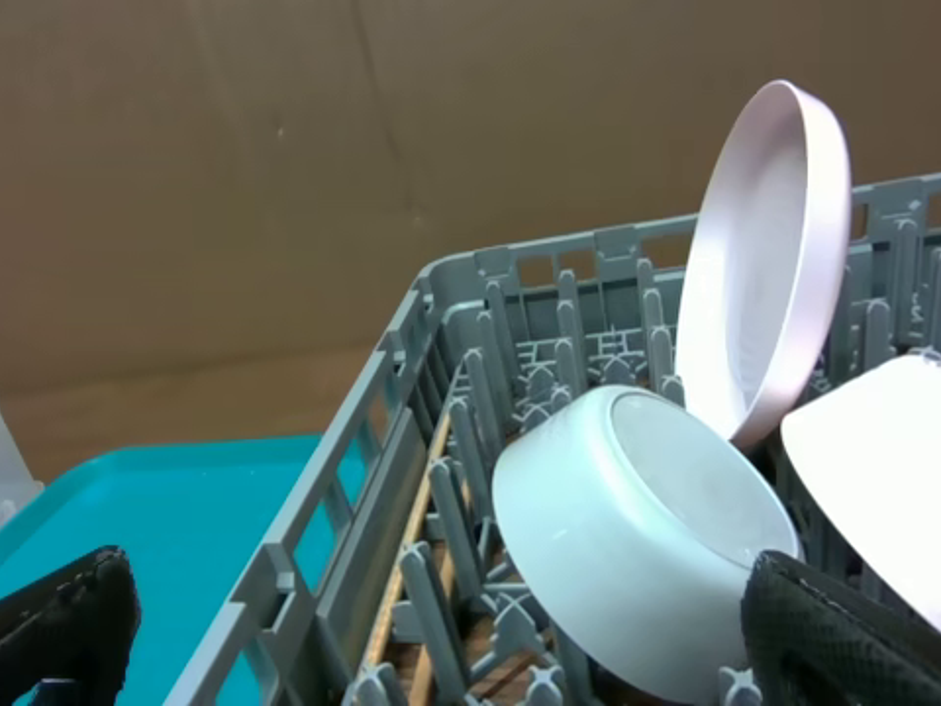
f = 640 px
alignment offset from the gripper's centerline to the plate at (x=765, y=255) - 17.2 centimeters to the right, then 2.3 centimeters down.
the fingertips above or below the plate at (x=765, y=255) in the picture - Below.
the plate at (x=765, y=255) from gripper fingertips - 30.9 centimeters.
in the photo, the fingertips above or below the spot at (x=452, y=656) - Above.
